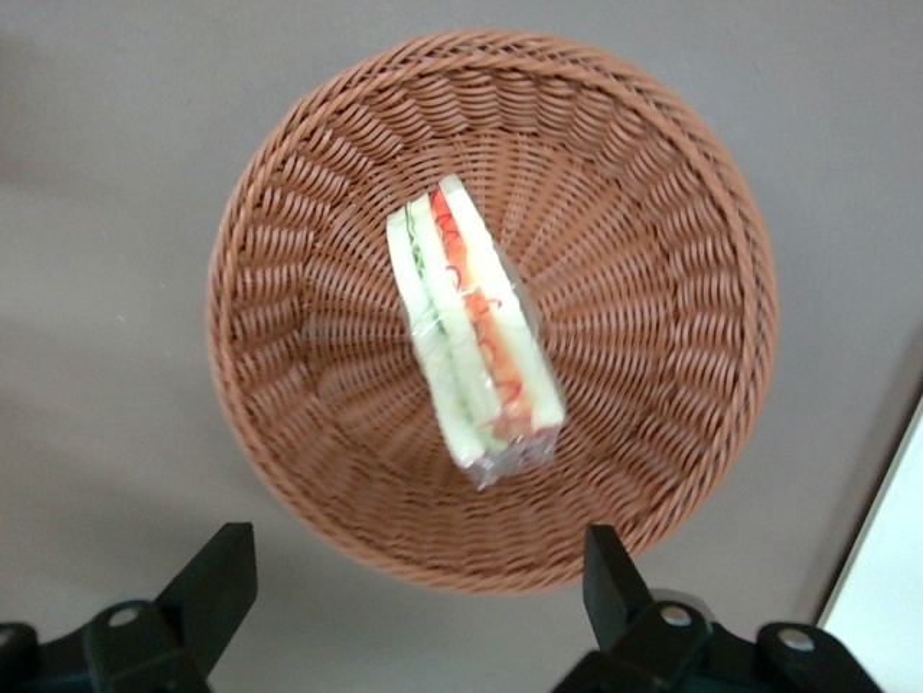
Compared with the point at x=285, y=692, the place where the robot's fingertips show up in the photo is higher.
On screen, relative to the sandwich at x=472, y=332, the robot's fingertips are lower.
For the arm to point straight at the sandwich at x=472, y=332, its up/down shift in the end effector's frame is 48 millimeters up.
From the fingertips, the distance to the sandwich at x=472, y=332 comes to 99 millimeters.
